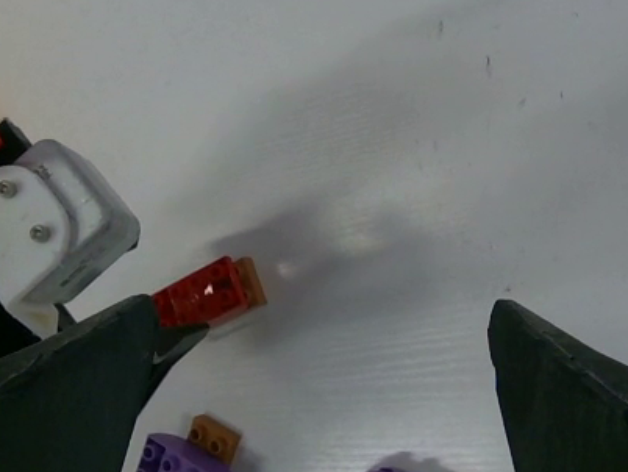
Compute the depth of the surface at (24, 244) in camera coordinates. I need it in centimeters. It's about 19.6cm away.
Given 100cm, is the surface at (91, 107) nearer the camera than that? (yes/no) Yes
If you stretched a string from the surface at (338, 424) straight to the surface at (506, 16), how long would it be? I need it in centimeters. The distance is about 24.9cm.
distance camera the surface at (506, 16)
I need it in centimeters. 32.9cm from the camera.
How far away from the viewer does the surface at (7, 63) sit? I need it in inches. The camera is 20.2in from the surface at (7, 63).
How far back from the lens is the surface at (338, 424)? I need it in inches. Looks like 14.1in.
